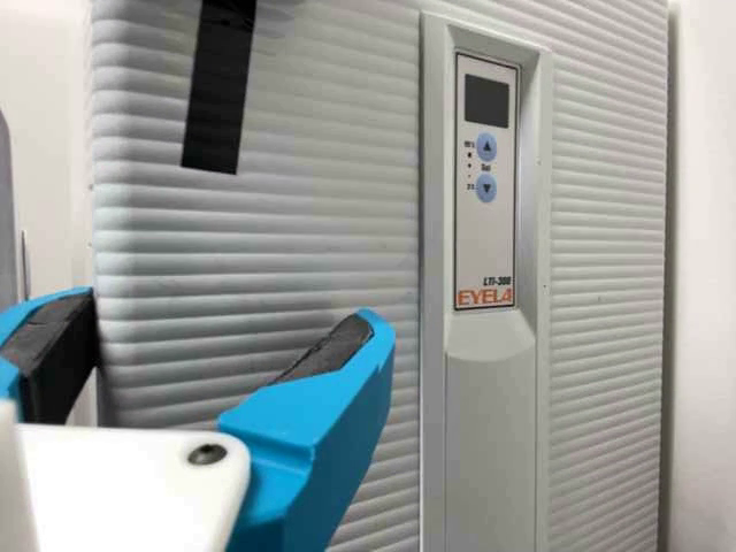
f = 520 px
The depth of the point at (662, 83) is 22.3 centimetres.
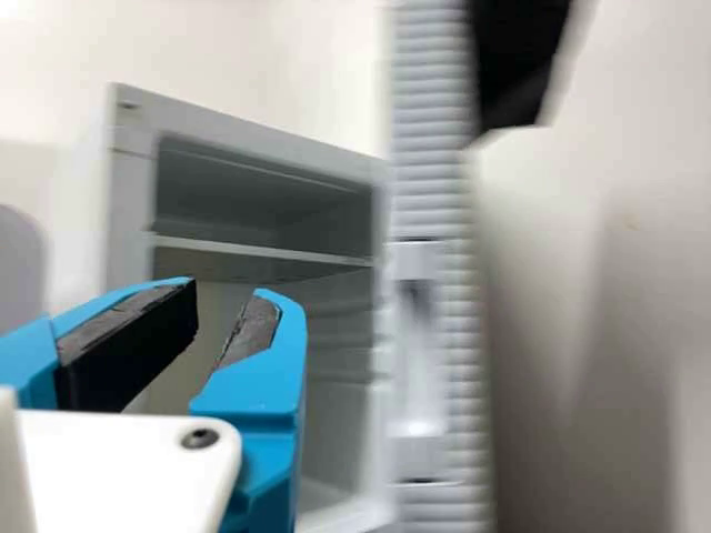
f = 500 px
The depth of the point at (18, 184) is 40.3 centimetres.
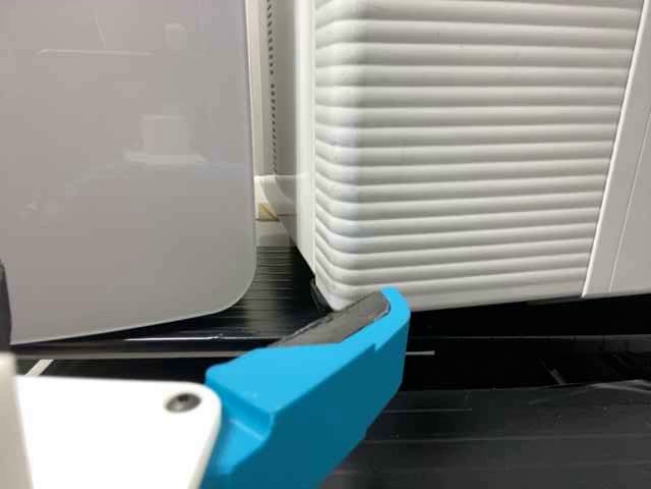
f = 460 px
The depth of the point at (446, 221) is 19.5 centimetres.
